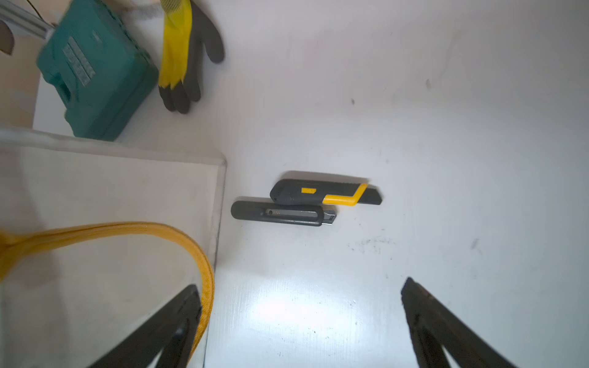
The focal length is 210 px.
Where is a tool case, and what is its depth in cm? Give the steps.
Position in the image: (95, 69)
Edges: (65, 109), (125, 26)
Size in pixels = √((125 − 65)² + (109 − 26)²) = 102 px
Real size ≈ 18.6 cm
Distance = focal length × real size ÷ size in pixels = 210 × 18.6 ÷ 102 = 38.3 cm
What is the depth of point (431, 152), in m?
0.265
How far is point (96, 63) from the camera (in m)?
0.378
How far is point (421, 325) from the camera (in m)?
0.087
